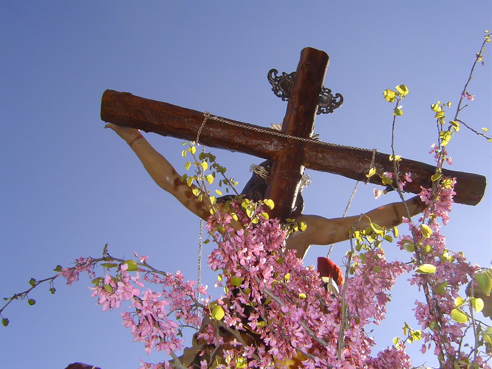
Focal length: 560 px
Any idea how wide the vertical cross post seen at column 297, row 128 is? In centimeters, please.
14.0 cm

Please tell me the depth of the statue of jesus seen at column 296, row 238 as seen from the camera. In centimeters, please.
256.9 cm

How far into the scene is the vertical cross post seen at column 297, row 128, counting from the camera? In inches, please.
105.3 in

